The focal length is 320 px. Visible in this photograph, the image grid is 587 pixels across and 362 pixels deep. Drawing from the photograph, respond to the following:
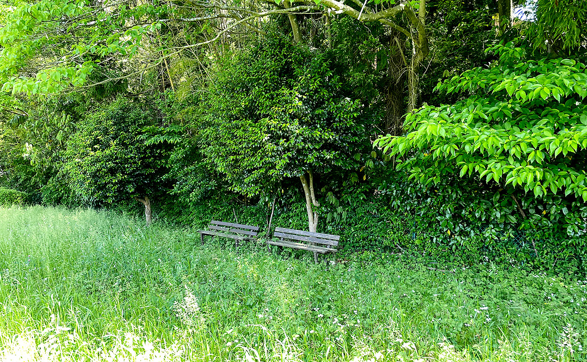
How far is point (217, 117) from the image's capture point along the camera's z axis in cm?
657

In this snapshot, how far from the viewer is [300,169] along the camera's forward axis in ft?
18.4

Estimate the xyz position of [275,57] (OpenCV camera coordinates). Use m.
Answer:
(-0.33, -2.25, 5.80)

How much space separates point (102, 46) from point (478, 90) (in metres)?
5.94

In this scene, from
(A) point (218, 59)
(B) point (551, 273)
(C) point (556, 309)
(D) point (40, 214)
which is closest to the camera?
(C) point (556, 309)

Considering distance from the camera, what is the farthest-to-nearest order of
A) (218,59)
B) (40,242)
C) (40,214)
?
(40,214)
(218,59)
(40,242)

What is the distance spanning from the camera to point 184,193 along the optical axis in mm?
8570

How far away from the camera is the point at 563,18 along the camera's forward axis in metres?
3.66

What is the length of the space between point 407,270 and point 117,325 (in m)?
3.90

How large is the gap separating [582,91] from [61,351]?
18.4 feet

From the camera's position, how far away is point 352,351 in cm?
264

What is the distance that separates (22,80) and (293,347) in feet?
18.6

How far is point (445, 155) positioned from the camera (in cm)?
385

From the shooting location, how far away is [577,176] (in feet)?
12.2

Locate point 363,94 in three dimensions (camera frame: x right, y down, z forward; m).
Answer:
(1.36, -1.67, 6.14)

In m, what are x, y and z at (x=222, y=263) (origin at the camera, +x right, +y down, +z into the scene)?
(-1.06, 1.25, 4.80)

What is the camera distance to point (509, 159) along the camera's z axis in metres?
3.49

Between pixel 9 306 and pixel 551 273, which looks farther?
pixel 551 273

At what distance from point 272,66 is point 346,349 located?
15.4 ft

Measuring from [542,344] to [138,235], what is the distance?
6678mm

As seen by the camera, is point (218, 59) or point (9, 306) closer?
point (9, 306)

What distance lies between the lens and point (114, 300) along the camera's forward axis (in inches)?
142

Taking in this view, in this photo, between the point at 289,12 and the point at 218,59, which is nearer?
the point at 289,12
